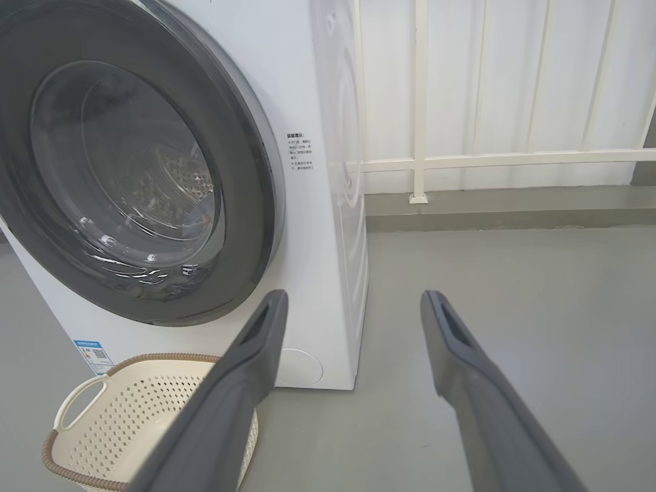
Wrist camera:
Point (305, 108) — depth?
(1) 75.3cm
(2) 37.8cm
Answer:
(2) 37.8cm
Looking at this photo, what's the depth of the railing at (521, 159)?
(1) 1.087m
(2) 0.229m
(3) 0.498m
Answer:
(1) 1.087m
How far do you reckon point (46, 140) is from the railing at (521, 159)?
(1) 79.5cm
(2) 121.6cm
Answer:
(2) 121.6cm
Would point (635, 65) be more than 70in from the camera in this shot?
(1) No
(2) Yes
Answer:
(1) No
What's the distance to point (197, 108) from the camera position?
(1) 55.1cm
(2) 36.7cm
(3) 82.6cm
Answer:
(2) 36.7cm
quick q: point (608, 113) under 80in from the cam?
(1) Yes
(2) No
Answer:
(1) Yes
